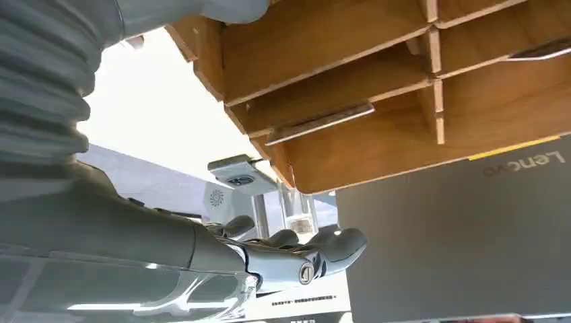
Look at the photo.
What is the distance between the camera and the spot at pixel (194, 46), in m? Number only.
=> 0.137
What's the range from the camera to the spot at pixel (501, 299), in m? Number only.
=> 0.228
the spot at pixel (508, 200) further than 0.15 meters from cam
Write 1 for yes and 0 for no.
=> 1
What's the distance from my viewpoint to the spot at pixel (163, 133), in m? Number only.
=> 0.382
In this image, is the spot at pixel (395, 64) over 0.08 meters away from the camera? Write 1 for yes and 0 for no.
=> 1
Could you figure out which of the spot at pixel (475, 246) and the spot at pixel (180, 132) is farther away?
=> spot at pixel (180, 132)
